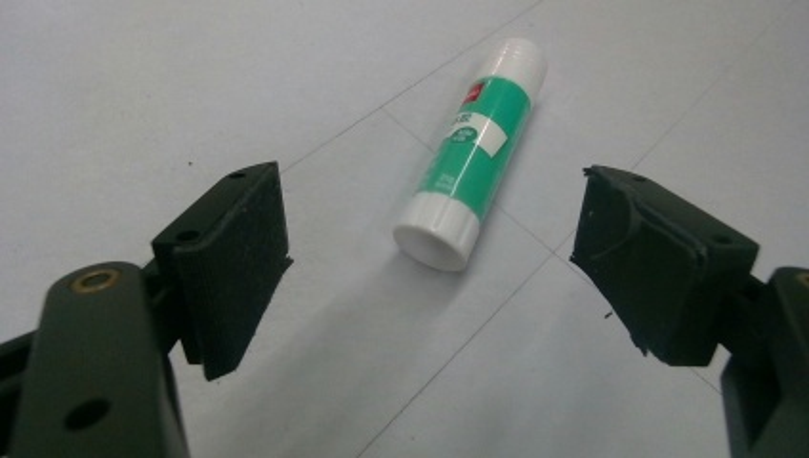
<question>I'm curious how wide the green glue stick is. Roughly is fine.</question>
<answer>Somewhere near 2 cm.</answer>
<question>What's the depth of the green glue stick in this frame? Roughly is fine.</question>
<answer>12 cm from the camera.</answer>
